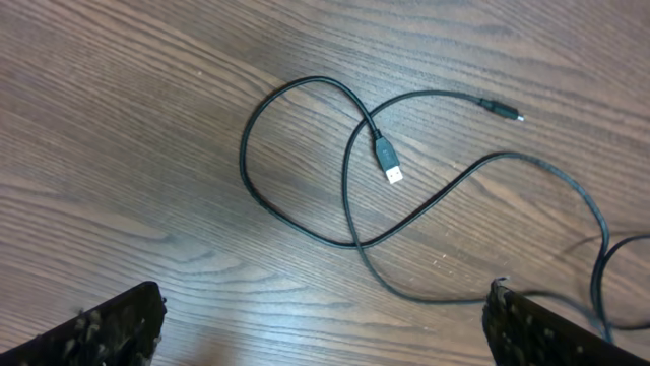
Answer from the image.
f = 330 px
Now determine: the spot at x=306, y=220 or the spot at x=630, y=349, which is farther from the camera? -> the spot at x=630, y=349
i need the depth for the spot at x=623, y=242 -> ~332 mm
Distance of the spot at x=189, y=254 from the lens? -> ~295 mm
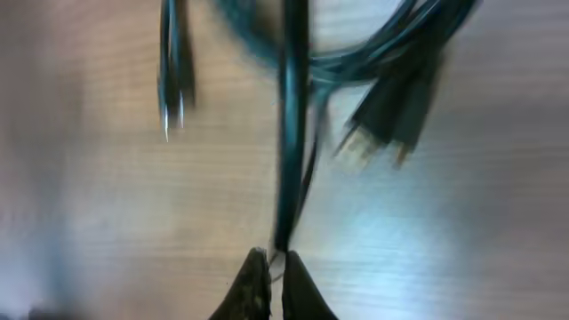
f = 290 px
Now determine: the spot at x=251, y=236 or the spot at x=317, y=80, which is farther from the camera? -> the spot at x=251, y=236
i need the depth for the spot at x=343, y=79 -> ~141 mm
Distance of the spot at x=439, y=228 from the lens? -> ~152 mm
